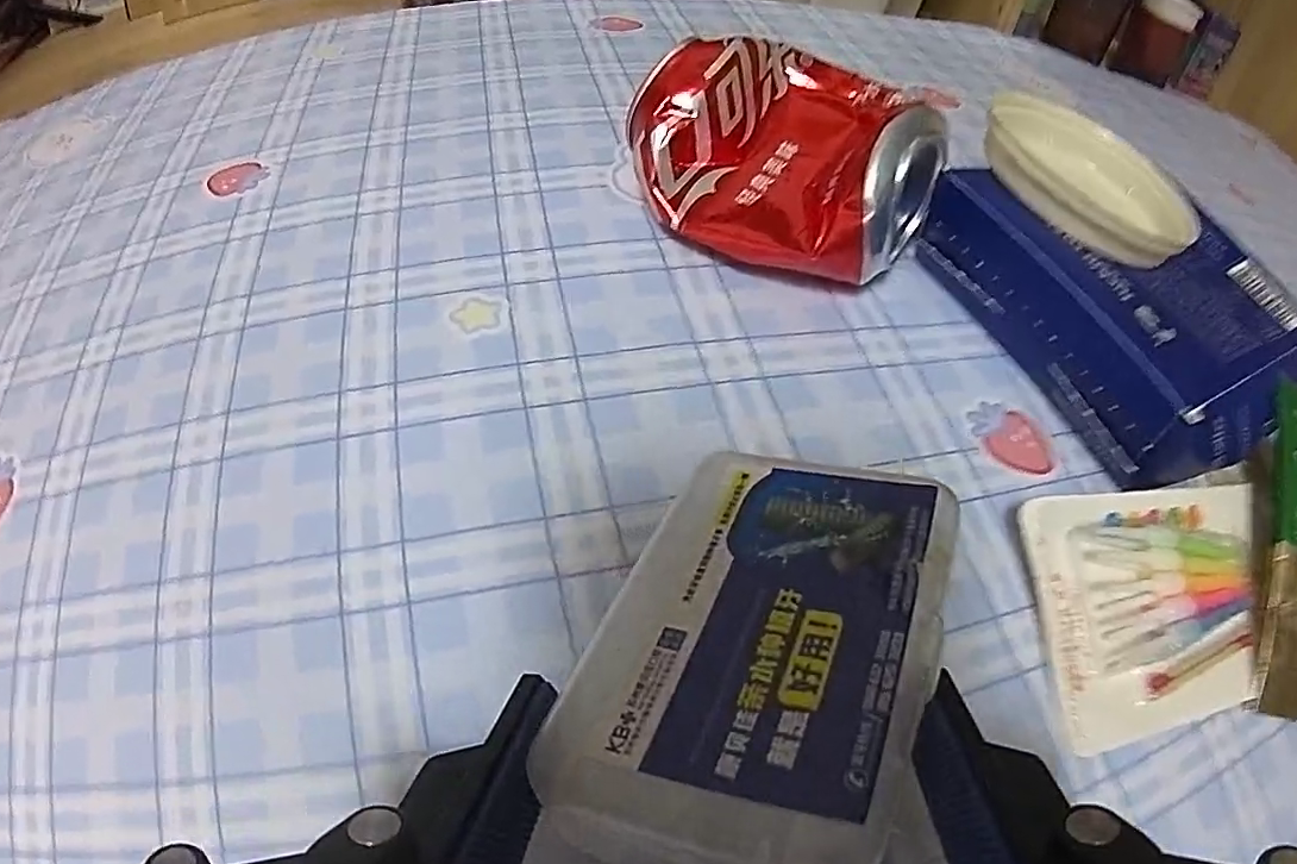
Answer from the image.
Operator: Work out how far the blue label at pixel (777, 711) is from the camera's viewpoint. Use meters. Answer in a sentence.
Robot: The camera is separated from the blue label at pixel (777, 711) by 0.100 meters.
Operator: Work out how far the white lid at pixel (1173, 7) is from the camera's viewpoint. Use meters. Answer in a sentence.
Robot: The camera is separated from the white lid at pixel (1173, 7) by 0.494 meters.
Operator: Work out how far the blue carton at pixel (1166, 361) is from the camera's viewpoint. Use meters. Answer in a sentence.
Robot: The camera is separated from the blue carton at pixel (1166, 361) by 0.183 meters.
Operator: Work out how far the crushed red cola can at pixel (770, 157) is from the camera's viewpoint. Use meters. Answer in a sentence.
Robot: The camera is separated from the crushed red cola can at pixel (770, 157) by 0.225 meters.
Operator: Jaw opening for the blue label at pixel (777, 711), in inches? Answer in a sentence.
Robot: From the image, the width of the blue label at pixel (777, 711) is estimated at 1.2 inches.
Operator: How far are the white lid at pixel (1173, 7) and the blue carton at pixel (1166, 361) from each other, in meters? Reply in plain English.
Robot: Straight-line distance, the white lid at pixel (1173, 7) to the blue carton at pixel (1166, 361): 0.613 meters.
